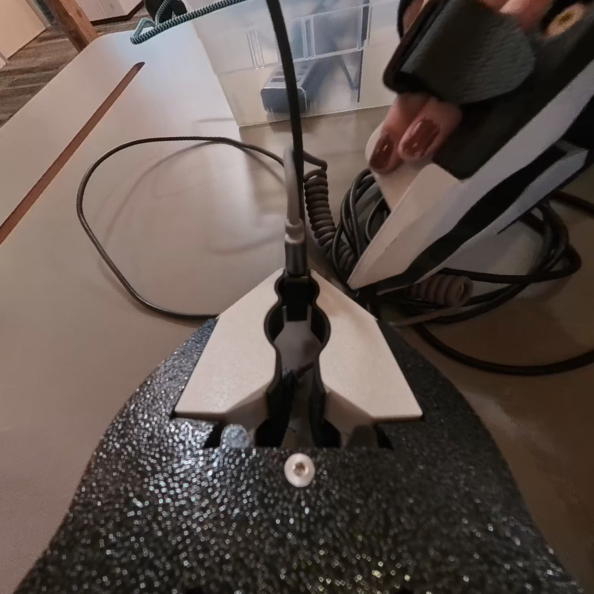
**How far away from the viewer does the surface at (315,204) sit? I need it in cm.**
That's 17.5 cm.

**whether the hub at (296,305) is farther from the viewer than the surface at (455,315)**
Nope.

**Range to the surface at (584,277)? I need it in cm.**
15.3 cm, roughly.

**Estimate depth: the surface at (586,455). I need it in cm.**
The depth is 11.6 cm.

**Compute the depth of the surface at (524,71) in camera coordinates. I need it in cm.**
Maybe 6.3 cm.

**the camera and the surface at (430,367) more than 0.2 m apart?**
Nope.

